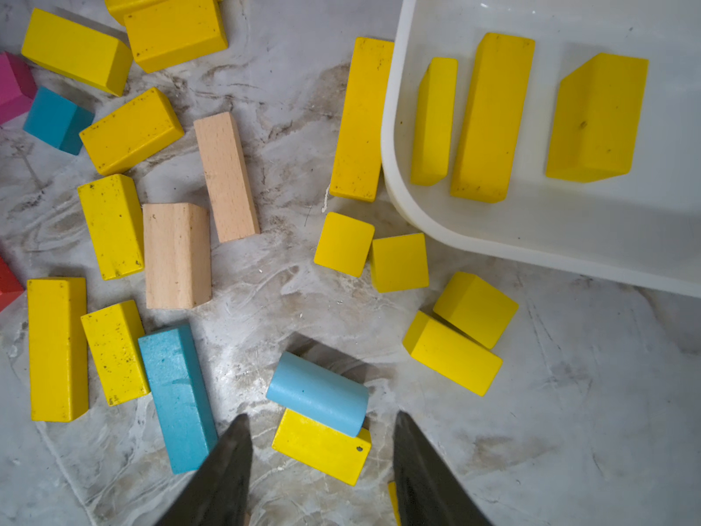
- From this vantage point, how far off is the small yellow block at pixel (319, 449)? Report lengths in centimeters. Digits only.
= 19.0
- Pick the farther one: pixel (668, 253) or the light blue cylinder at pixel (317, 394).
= pixel (668, 253)
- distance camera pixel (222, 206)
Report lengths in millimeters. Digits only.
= 180
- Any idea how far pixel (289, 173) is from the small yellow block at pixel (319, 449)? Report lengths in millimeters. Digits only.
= 170
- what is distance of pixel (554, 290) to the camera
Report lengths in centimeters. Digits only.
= 21.0
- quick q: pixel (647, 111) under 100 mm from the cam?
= No.
